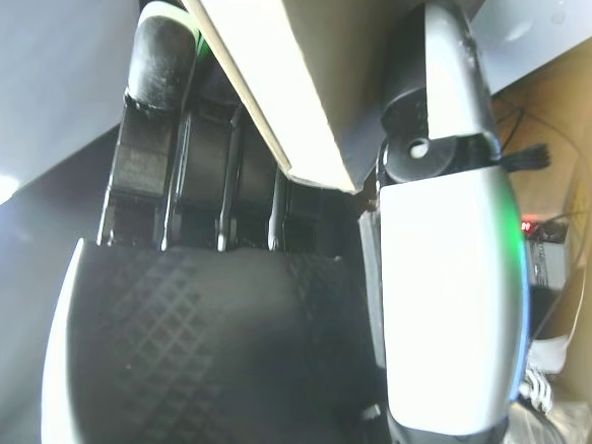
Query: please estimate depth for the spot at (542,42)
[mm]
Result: 374
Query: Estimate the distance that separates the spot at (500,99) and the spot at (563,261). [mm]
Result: 454
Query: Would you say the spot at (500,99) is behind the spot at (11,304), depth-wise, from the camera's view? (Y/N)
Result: Y
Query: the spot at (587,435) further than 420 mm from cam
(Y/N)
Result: Y
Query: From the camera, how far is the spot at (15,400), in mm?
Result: 452
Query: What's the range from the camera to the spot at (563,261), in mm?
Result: 619
